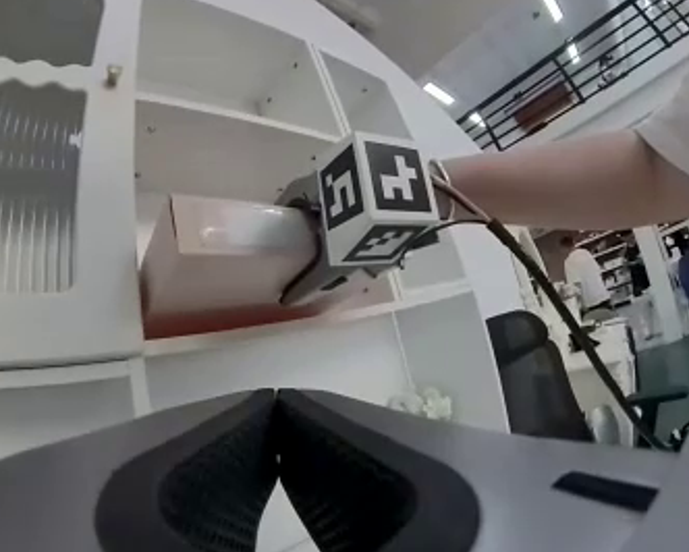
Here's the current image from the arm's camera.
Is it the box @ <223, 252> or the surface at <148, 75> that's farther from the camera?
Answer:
The surface at <148, 75>
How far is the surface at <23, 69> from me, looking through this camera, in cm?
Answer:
18.0 centimeters
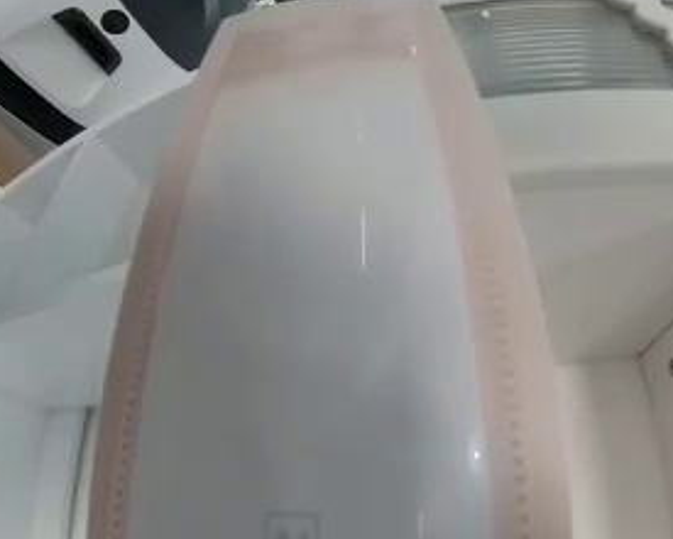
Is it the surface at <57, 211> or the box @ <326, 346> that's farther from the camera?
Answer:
The surface at <57, 211>
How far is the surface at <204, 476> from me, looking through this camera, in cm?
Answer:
6.5 centimeters
